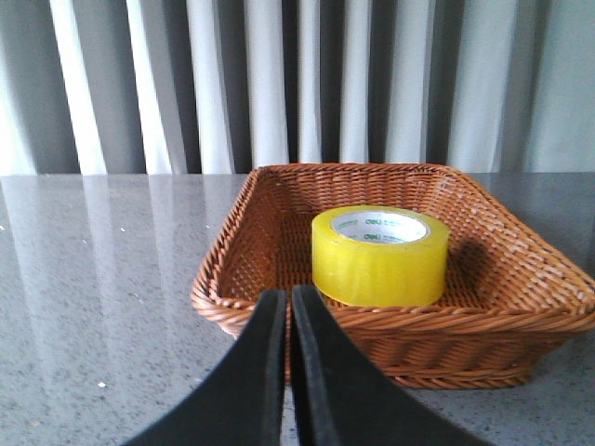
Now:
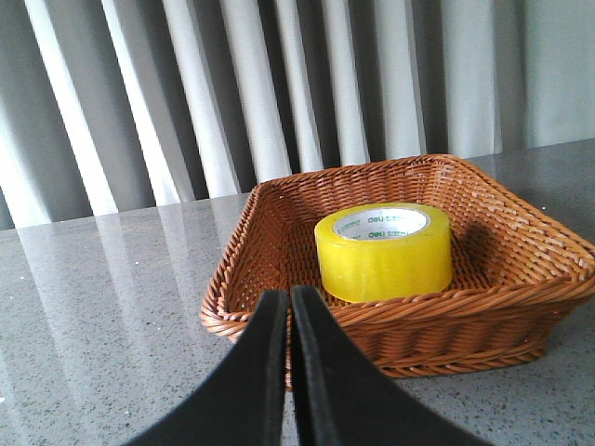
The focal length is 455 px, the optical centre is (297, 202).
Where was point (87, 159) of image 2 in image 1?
[82, 116]
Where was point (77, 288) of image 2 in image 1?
[59, 247]
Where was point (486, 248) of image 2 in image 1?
[480, 266]
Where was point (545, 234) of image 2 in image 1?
[544, 261]
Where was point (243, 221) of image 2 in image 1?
[239, 204]
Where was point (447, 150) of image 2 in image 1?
[446, 161]
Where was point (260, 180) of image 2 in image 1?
[257, 163]
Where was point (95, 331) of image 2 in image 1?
[74, 294]
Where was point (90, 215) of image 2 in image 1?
[78, 172]
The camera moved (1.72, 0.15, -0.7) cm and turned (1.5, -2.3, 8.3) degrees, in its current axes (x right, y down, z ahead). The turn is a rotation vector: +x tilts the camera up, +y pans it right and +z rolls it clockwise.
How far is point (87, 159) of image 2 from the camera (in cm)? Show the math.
Match in image 1: (82, 116)
Lens distortion: small
With the camera's turn undone = (82, 116) rotated by (-1.5, 2.3, -8.3) degrees = (96, 160)
Shift in x = 96 - 87 = 9 px, too small to triangulate
Depth ≈ 75.6 cm
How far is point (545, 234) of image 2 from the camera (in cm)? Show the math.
Match in image 1: (544, 261)
Lens distortion: small
With the camera's turn undone = (544, 261) rotated by (-1.5, 2.3, -8.3) degrees = (576, 236)
Shift in x = 576 - 545 = 31 px
Pixels from centre = 576 - 297 = 279 px
Depth = (focal length × move right - pixels from centre × move ahead) / shift = (455 × 1.72 - 279 × (-0.7)) / 31 = (782.6 - (-195.3)) / 31 = 977.9 / 31 = 31.5 cm
